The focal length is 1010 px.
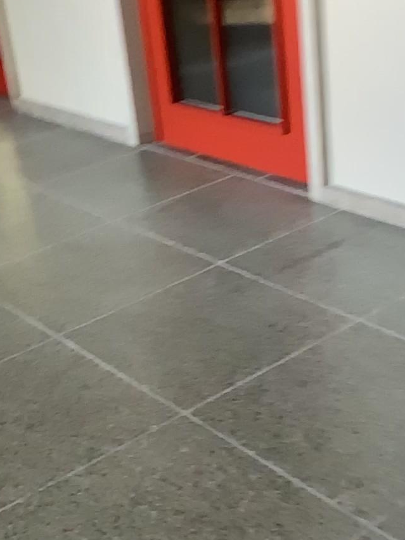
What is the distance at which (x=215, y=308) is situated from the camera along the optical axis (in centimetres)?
322

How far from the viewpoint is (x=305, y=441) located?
2516 millimetres

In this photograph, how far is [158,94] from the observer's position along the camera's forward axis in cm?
475

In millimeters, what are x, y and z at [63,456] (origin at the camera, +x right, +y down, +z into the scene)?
(-359, 479, 2577)

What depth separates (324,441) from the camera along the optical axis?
2.51 metres

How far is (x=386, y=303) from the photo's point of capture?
3119mm

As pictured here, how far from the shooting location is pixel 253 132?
428 cm

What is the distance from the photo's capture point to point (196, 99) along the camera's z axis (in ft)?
15.0

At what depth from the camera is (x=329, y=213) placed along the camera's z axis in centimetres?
384

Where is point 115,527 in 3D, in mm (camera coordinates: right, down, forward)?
(-200, 591, 2299)

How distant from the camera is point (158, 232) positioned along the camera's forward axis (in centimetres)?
387

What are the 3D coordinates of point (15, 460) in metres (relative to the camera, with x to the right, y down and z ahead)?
(-0.48, 0.49, 2.58)
